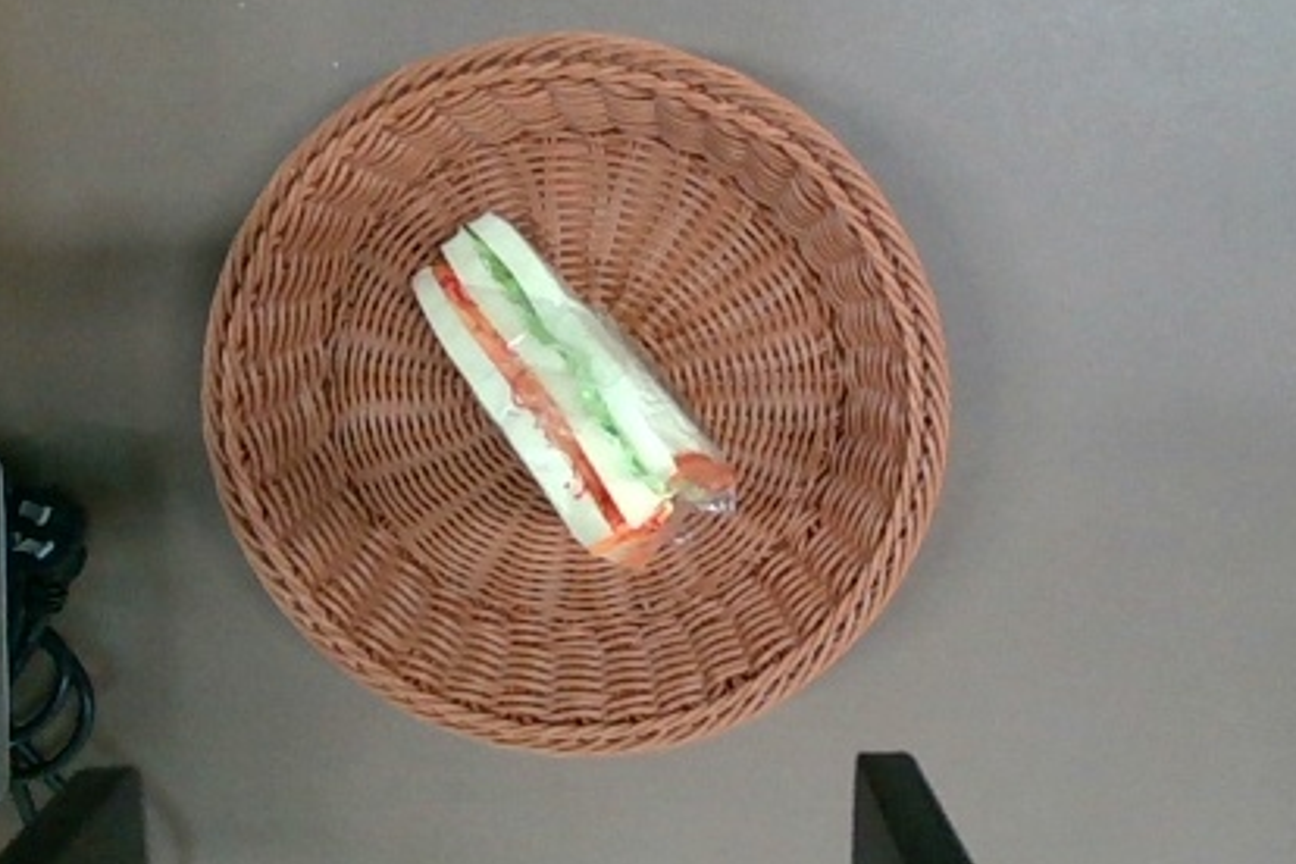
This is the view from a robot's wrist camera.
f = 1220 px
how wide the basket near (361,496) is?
29.1 cm
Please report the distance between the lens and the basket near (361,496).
53.1 cm
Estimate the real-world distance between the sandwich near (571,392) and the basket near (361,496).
15.3 cm
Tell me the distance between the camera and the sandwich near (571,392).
42.7 cm
